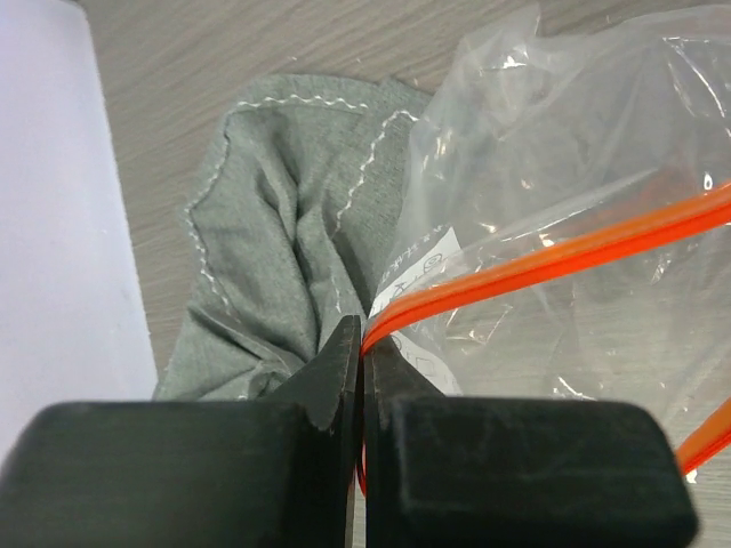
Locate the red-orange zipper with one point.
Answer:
(548,257)

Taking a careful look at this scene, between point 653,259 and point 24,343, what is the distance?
1.877ft

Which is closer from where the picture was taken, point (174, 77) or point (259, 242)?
point (259, 242)

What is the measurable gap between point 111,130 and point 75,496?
1.976ft

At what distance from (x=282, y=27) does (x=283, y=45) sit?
15 millimetres

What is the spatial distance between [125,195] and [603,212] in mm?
503

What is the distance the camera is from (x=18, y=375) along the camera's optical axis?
454mm

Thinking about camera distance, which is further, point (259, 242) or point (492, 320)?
point (259, 242)

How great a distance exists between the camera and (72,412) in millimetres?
34

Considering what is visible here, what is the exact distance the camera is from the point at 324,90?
368 millimetres

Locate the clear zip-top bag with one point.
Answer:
[571, 137]

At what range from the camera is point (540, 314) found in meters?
0.308

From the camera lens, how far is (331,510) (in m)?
0.063

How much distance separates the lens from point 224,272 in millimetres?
400

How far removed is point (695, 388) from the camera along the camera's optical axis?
267 mm

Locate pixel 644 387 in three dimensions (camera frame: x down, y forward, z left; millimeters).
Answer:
(71, 281, -177)

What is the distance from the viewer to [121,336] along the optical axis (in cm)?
54.8

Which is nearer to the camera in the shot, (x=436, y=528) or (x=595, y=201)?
(x=436, y=528)

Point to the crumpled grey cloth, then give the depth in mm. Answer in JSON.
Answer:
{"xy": [286, 204], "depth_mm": 377}

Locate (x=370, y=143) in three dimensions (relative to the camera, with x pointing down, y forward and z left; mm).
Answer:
(-102, 344, -4)
